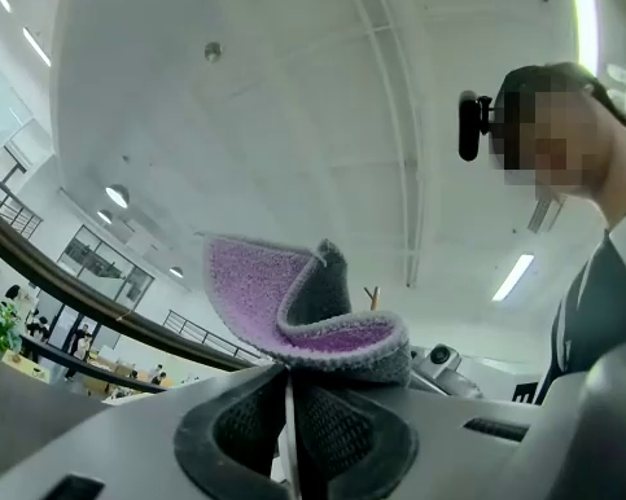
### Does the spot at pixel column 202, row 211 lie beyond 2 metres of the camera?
Yep

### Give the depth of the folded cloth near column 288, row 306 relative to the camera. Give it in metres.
0.10 metres

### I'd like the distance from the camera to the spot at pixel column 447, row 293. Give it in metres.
3.66 metres

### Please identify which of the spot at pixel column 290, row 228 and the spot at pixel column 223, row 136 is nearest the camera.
The spot at pixel column 223, row 136

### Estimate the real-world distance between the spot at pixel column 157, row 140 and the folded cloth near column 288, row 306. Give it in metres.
4.45 metres

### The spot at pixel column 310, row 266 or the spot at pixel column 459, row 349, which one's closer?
The spot at pixel column 310, row 266

